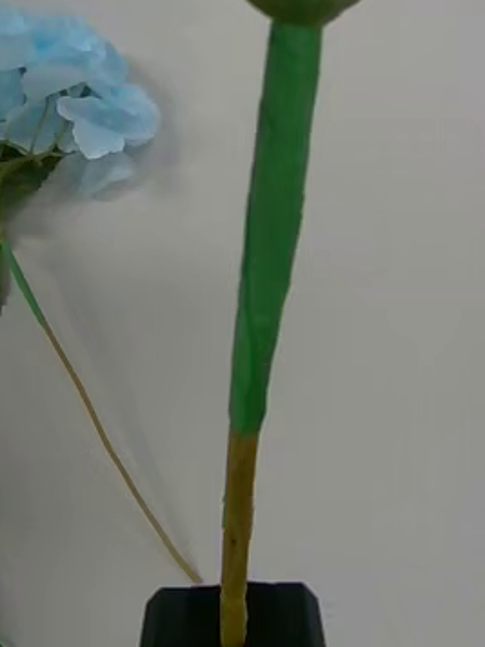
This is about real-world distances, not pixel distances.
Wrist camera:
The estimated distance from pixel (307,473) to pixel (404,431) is 5.0 cm.
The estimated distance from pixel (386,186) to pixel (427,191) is 1.9 cm.
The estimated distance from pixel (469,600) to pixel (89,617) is 18.8 cm.
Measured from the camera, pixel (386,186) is 33.4 cm away.
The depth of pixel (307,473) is 35.3 cm.
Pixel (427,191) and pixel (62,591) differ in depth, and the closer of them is pixel (427,191).
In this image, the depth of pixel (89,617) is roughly 38.1 cm.
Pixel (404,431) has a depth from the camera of 34.3 cm.
